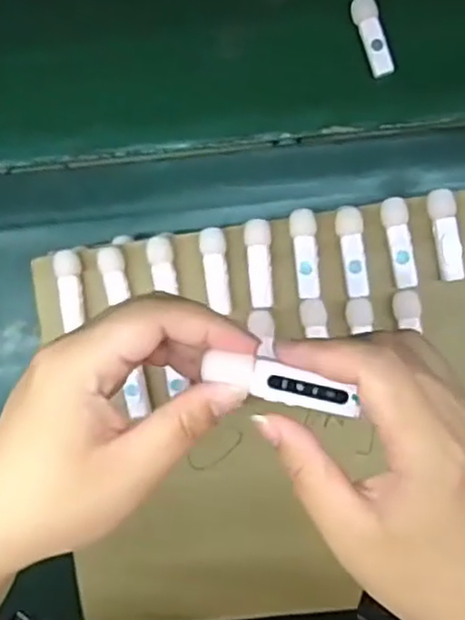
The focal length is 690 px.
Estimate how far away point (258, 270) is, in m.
0.499
